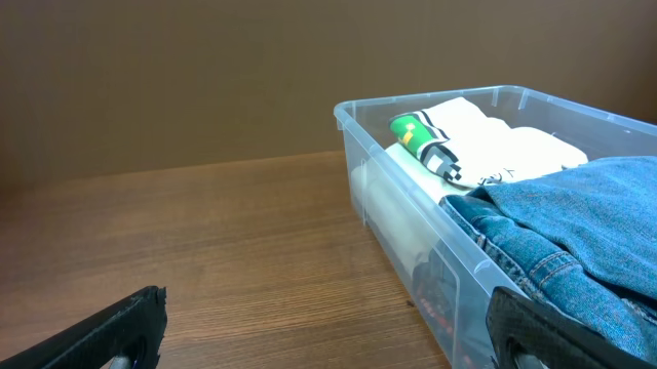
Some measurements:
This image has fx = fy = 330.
For the fingertips, which is closer: the container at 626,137 or the denim at 559,230?
1) the denim
2) the container
-> 1
